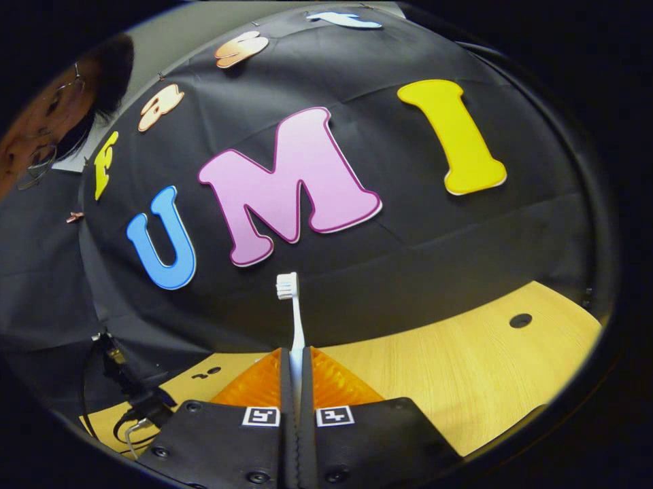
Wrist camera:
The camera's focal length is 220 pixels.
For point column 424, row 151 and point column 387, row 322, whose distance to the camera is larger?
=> point column 387, row 322
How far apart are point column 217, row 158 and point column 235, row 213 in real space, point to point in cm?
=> 16.8
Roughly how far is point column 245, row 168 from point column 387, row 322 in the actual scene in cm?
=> 50.3
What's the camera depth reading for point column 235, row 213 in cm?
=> 45.2
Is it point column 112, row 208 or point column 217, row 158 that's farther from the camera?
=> point column 112, row 208
